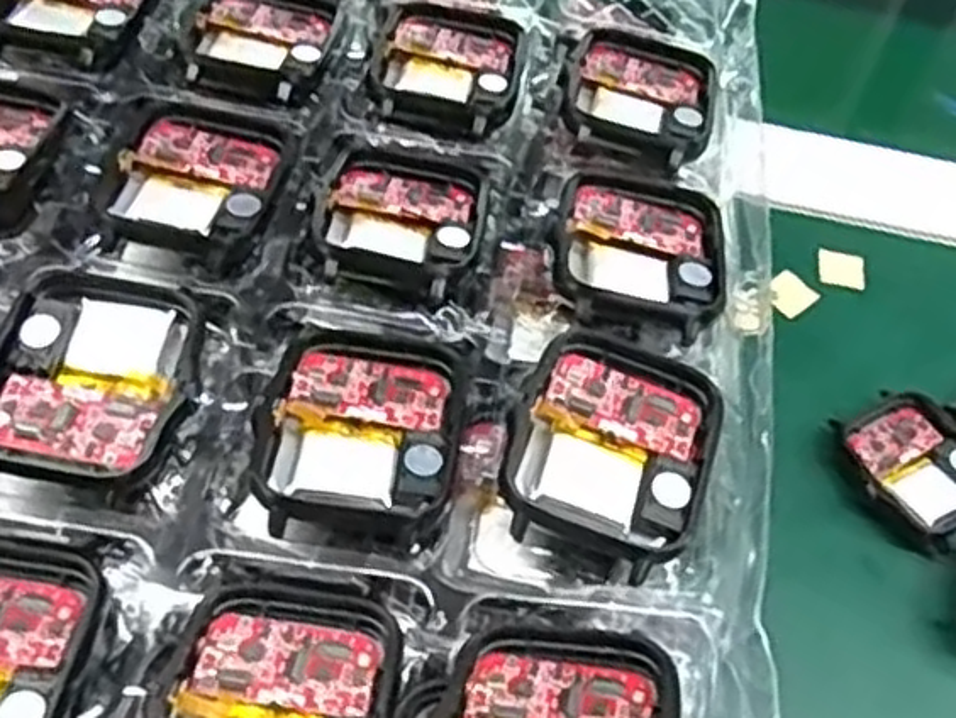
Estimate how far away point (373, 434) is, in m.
0.19
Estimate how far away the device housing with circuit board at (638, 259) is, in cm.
22.6
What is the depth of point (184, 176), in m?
0.23
